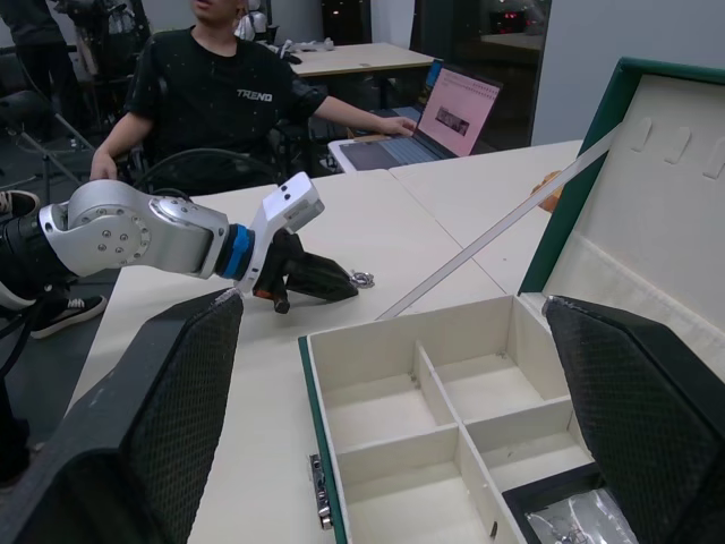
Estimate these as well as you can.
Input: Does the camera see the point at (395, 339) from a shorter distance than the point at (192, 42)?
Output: Yep.
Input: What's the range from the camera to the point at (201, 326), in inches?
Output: 3.0
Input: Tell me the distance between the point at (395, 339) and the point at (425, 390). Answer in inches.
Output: 1.6
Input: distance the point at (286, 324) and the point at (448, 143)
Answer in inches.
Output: 34.5
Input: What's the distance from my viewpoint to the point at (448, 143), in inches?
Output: 45.0
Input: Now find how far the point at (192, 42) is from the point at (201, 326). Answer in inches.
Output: 50.7
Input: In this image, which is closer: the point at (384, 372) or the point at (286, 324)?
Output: point at (384, 372)
